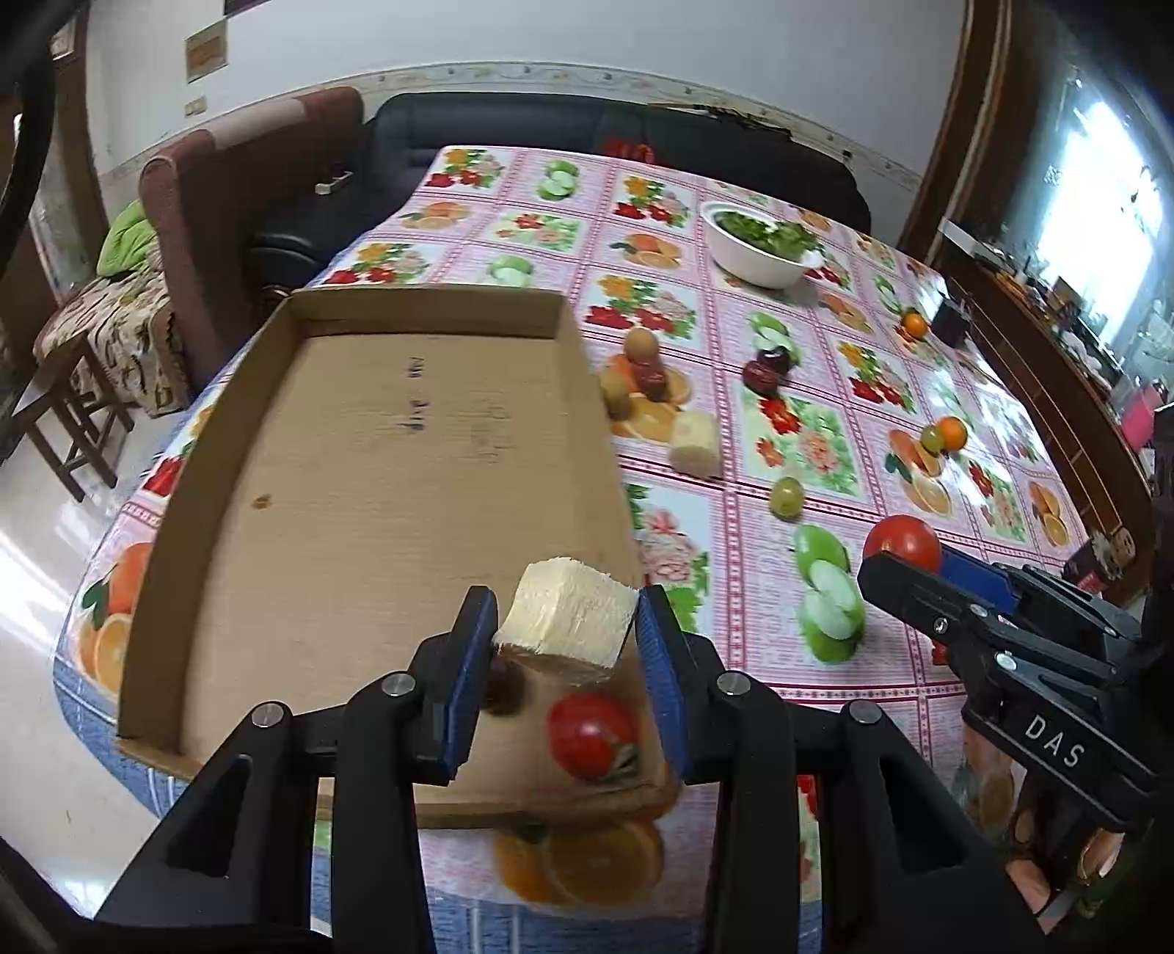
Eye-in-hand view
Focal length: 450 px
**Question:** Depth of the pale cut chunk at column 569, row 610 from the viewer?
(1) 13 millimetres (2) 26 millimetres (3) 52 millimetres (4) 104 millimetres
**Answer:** 4

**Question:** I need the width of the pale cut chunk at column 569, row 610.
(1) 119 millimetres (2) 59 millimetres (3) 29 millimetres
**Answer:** 3

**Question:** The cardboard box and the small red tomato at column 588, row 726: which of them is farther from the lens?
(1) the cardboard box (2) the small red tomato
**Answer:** 1

